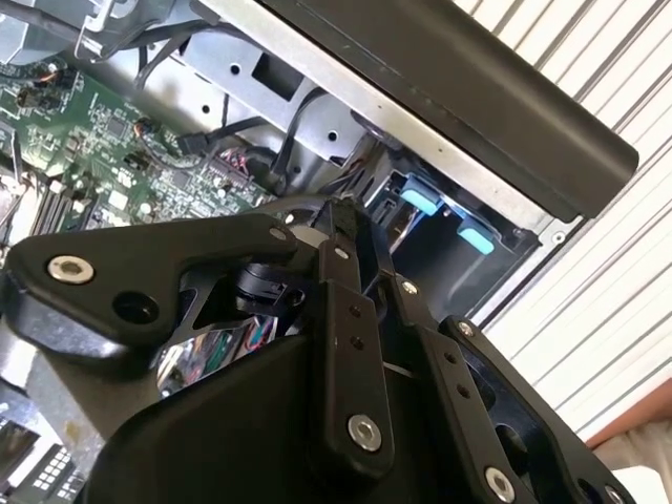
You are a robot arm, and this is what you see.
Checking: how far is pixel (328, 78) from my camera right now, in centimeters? 15.0 cm or so.
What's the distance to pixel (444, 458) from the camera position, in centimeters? Maybe 7.0 cm.
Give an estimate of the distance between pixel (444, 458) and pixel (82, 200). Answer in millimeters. roughly 343 mm
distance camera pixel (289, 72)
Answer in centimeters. Approximately 22.0 cm.
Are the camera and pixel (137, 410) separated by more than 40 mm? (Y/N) Y.
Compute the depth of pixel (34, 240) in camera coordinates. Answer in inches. Approximately 2.7 in.
